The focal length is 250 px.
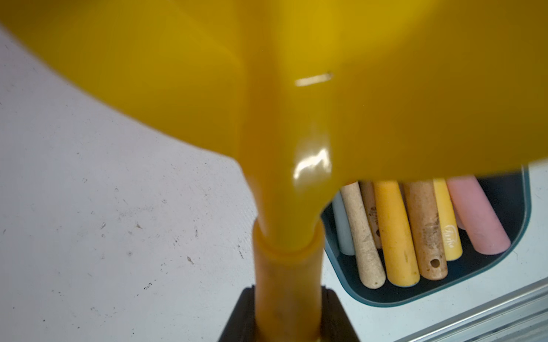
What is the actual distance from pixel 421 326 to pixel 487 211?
0.207 meters

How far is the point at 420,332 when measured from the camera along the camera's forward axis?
0.327 meters

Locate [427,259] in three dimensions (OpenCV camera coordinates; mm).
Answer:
(122, 66, 194)

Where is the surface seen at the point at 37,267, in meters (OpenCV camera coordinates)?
(-0.253, 0.097, 0.281)

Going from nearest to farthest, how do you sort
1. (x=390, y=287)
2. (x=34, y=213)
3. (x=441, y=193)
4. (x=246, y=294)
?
(x=246, y=294) < (x=441, y=193) < (x=390, y=287) < (x=34, y=213)

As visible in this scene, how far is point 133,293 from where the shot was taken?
0.295 m

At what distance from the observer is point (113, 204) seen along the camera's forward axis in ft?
0.839

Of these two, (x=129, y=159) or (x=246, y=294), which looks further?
(x=129, y=159)

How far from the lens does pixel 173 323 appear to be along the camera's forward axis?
12.29 inches

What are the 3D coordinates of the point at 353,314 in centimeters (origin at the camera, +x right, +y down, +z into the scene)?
(10.1, 17.0, 31.4)

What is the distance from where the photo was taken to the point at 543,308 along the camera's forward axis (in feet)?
1.038

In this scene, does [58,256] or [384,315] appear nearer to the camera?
[58,256]

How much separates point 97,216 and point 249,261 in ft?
0.532

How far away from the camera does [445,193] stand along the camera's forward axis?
0.200m

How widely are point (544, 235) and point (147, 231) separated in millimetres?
448

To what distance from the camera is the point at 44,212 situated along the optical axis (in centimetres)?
25.8

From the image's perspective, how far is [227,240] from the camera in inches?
10.73

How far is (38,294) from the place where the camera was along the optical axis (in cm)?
29.3

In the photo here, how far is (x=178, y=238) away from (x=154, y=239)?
1.02 inches

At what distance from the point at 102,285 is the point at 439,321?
1.362ft

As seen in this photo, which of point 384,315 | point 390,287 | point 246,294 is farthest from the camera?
point 384,315

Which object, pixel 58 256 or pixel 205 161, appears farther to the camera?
pixel 58 256

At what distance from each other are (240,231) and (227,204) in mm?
33
